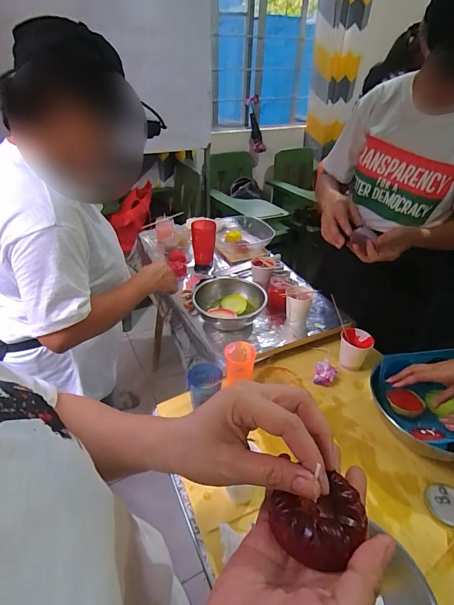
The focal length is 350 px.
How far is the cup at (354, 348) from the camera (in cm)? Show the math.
Opposite edges: (356, 327), (356, 371)
True span: about 10.5 cm
Span in pixels = 371 - 327 = 44 px
Depth = focal length * true span / span in pixels = 350 * 10.5 / 44 = 83.5 cm
